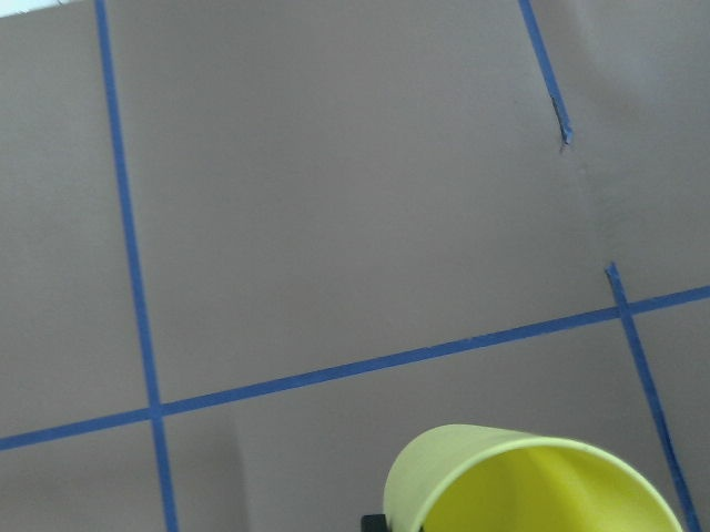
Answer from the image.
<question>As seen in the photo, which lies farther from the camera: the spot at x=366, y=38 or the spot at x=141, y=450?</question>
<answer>The spot at x=366, y=38 is the more distant one.</answer>
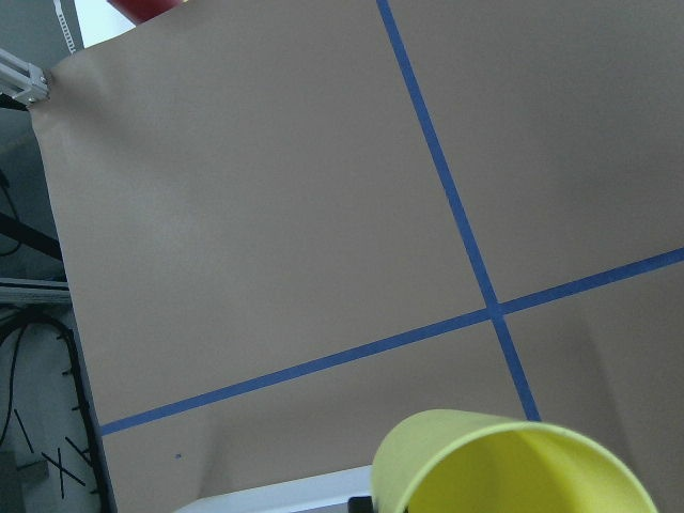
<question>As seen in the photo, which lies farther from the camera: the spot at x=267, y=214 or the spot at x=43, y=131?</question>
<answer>The spot at x=43, y=131 is the more distant one.</answer>
